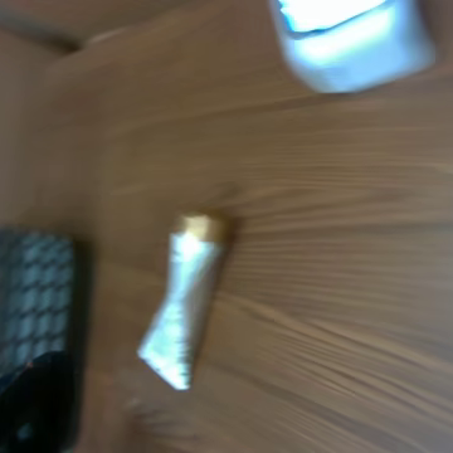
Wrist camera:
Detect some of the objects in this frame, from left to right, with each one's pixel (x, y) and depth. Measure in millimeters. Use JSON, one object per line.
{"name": "small white tube", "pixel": [198, 244], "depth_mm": 418}
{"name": "white plastic container", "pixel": [332, 45], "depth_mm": 319}

